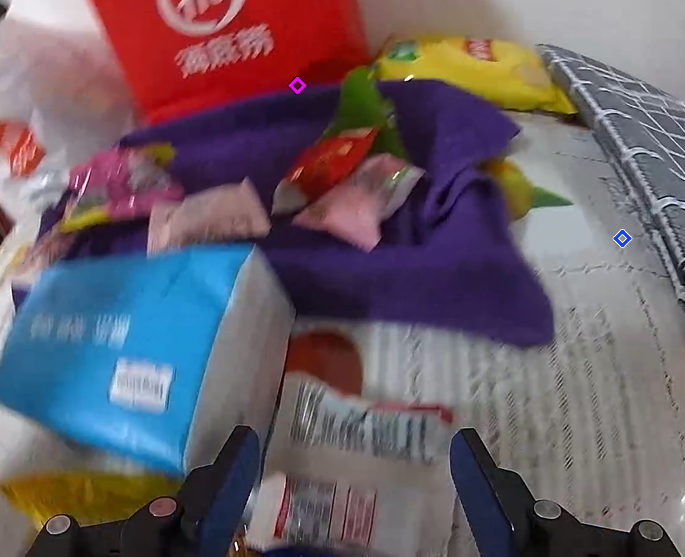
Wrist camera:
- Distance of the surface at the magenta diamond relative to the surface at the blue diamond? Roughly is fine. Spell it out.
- Two hundred seventy-five millimetres.
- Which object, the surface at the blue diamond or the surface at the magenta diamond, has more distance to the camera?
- The surface at the magenta diamond.
